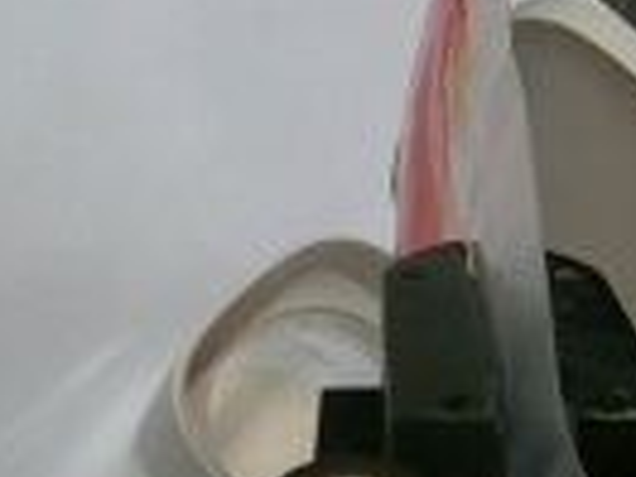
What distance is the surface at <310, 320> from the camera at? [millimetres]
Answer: Roughly 264 millimetres from the viewpoint.
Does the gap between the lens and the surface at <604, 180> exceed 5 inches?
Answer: yes
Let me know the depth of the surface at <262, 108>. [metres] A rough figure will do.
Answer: Estimated at 0.39 metres.
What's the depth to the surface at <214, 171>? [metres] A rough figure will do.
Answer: That's 0.37 metres.
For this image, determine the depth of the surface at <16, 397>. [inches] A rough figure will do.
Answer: Roughly 12 inches.
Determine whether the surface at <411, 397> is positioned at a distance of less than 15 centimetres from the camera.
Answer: yes
